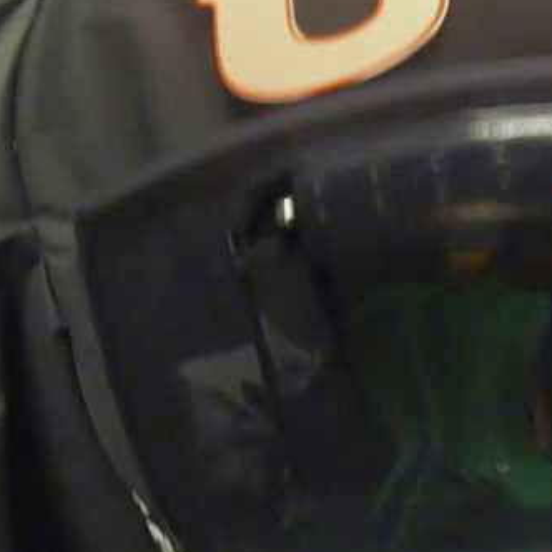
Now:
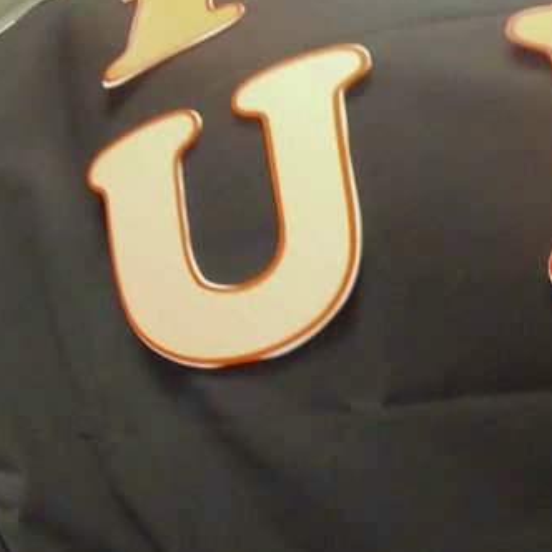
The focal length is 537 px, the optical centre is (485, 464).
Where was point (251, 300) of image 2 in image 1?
[347, 44]
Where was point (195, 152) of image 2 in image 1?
out of view
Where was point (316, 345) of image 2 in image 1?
[402, 67]
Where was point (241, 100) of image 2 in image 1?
out of view
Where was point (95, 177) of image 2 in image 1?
out of view
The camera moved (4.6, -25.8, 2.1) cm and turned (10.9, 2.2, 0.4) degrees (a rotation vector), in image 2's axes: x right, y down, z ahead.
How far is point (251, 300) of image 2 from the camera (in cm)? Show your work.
Same point in image 1: (347, 44)
Lens distortion: too large to triangulate
Depth by eye ≈ 42.5 cm
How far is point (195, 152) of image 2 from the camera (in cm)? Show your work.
Same point in image 1: out of view, so can't triangulate
Depth by eye ≈ 37.0 cm
